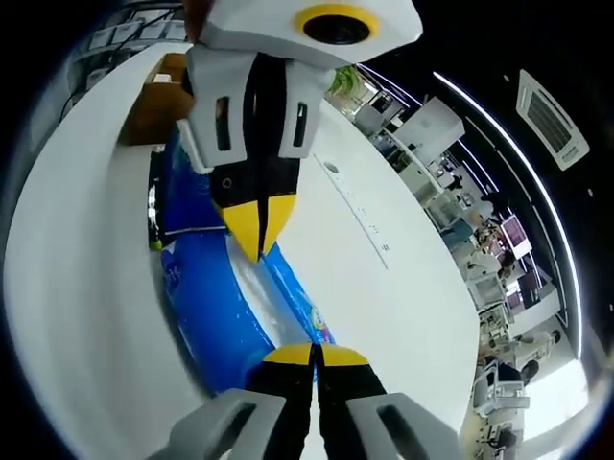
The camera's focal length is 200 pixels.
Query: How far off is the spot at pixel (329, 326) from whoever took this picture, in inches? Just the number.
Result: 8.0
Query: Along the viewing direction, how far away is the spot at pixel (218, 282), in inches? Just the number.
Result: 4.3
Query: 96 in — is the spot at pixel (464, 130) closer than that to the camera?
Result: no
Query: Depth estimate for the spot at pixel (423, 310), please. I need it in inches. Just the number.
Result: 13.5
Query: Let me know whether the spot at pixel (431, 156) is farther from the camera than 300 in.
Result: no
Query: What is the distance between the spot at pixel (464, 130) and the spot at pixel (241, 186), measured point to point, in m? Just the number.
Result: 6.594
